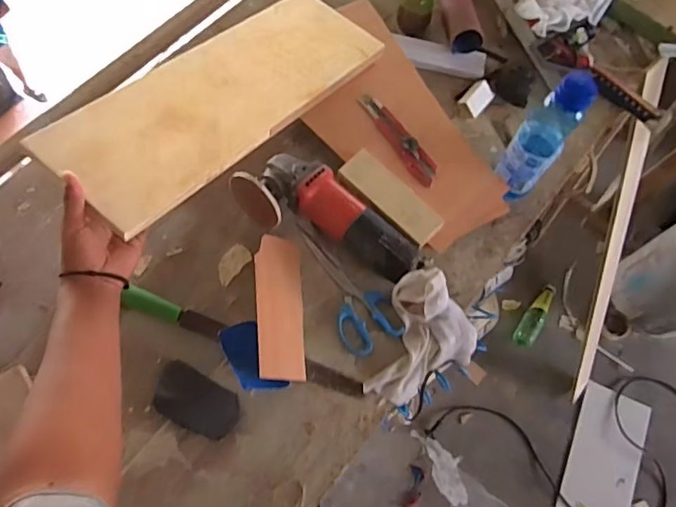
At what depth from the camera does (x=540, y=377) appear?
4.900ft

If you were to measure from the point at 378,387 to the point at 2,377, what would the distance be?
1.473 ft

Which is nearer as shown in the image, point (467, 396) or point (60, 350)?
point (60, 350)

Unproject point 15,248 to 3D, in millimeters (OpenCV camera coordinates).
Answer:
(-435, -7, 689)

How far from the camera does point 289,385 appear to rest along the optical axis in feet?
2.100

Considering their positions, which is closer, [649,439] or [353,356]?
[353,356]

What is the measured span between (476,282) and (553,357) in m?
1.018

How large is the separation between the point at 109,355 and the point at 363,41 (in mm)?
558

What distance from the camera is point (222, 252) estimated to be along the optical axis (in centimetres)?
73.3

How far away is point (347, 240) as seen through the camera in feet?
2.246

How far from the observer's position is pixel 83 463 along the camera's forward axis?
405 mm

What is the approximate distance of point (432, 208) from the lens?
711 mm

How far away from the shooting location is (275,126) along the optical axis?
0.654 meters

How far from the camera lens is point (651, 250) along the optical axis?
1.459m

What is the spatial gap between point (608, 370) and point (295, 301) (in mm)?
1261

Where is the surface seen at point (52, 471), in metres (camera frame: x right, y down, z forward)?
(-0.219, 0.167, 0.389)

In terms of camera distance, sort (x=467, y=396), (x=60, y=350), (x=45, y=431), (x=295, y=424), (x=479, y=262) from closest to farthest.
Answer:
(x=45, y=431)
(x=60, y=350)
(x=295, y=424)
(x=479, y=262)
(x=467, y=396)

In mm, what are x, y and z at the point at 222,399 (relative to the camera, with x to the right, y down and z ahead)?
(-140, 177, 623)

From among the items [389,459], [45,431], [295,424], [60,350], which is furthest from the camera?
[389,459]

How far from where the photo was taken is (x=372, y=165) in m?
0.703

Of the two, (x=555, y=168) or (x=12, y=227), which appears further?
(x=555, y=168)

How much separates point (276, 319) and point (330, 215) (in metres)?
0.152

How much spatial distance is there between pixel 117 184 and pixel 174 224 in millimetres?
165
